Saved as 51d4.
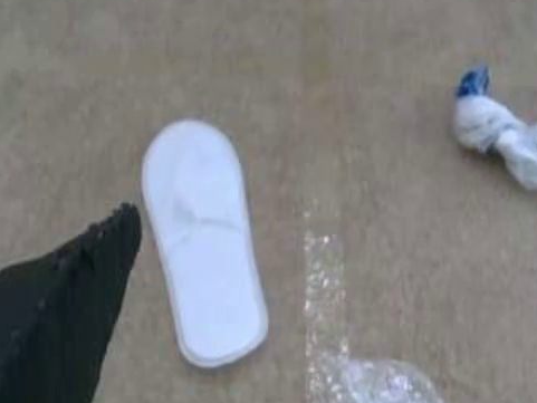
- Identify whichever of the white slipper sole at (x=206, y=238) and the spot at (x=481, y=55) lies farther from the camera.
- the spot at (x=481, y=55)
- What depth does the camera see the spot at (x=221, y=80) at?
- 761 mm
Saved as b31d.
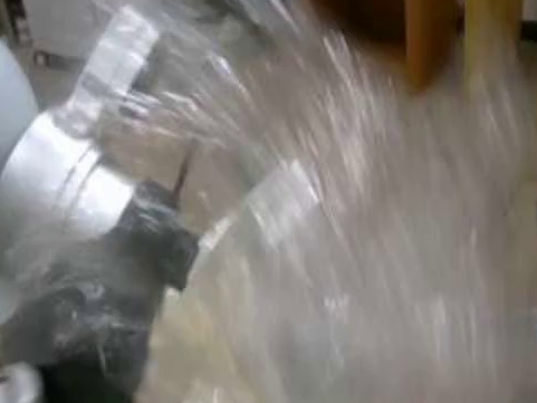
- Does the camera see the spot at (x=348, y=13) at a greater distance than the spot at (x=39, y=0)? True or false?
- false
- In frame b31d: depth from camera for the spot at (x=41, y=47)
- 2324 mm
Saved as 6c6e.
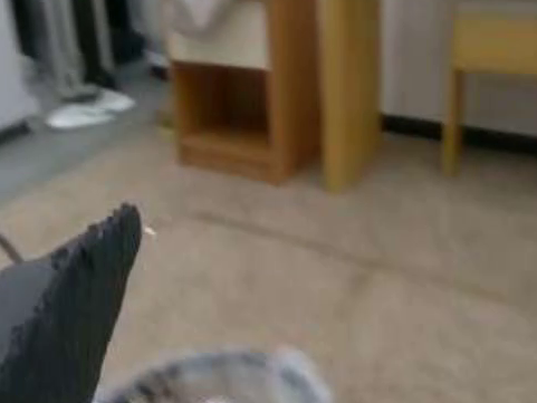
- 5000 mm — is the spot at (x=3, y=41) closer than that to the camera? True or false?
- true
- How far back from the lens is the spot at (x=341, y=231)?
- 1450 mm
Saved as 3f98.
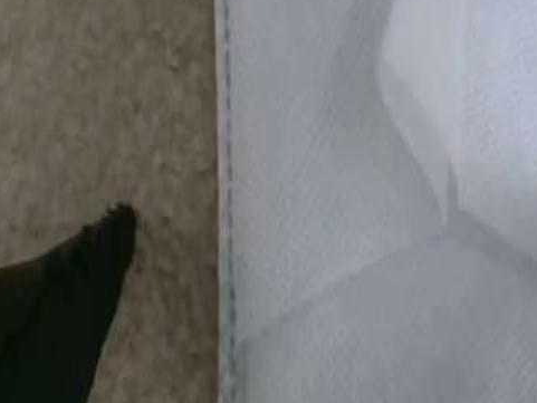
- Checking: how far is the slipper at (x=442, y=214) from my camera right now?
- 121 mm
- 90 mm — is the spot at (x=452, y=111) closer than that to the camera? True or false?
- false
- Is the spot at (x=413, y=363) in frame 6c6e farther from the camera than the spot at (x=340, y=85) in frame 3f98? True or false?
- true
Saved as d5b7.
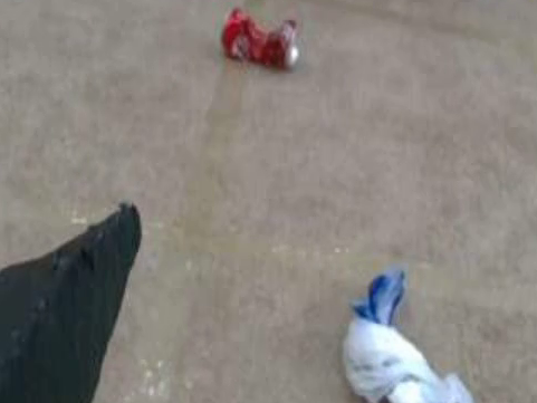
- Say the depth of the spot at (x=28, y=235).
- 595 mm
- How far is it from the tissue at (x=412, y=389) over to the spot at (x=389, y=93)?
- 517 mm
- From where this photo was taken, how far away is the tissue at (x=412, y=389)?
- 439 mm
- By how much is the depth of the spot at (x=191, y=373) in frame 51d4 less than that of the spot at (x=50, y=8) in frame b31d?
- 1698 mm
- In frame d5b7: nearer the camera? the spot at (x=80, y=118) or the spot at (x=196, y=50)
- the spot at (x=80, y=118)
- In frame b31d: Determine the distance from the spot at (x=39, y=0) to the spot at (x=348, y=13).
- 1222 mm
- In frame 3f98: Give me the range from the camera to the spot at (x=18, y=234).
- 129 mm
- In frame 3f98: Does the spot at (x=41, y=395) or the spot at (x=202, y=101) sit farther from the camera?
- the spot at (x=202, y=101)
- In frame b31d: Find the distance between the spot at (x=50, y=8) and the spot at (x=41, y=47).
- 177 mm
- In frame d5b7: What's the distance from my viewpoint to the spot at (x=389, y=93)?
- 883 mm
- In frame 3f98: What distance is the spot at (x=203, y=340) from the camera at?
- 125 mm
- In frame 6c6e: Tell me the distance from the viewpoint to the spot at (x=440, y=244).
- 1363 mm
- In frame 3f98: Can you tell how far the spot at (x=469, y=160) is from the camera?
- 121 mm
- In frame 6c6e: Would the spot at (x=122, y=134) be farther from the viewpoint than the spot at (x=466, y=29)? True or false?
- true
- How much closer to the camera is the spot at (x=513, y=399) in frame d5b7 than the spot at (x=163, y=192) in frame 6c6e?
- 1245 mm
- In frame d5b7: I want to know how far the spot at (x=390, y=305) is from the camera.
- 523 mm
